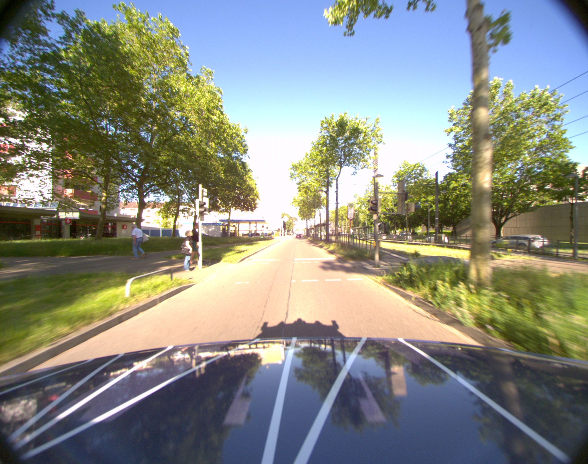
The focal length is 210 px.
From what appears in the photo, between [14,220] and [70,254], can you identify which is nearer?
[70,254]

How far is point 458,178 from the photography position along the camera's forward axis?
35.9 m

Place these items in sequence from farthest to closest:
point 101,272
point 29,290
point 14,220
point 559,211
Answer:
1. point 559,211
2. point 14,220
3. point 101,272
4. point 29,290

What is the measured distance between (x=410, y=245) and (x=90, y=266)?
25.1 metres

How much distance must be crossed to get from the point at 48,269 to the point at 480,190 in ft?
44.9

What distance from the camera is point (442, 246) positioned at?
1802cm

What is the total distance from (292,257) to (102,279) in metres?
9.46

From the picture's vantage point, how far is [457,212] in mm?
38348

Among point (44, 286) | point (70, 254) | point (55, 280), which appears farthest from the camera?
point (70, 254)

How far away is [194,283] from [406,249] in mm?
16677

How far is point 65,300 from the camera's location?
4.51 m

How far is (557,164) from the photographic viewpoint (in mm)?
25583

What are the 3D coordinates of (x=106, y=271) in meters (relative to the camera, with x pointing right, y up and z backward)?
(-7.16, -1.43, -7.82)

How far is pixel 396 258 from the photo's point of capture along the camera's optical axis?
11.4 meters

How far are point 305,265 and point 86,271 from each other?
8.72 meters

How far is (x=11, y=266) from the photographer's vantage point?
893 centimetres

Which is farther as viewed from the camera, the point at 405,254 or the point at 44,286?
the point at 405,254

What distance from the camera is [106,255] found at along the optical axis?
40.1 ft

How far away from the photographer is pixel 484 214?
367cm

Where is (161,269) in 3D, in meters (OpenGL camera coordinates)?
(-5.51, -1.46, -8.49)

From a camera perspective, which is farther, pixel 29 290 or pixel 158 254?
pixel 158 254

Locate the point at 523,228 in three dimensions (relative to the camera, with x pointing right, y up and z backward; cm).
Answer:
(3933, 101, -3561)

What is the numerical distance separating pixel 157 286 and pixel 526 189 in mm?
44851
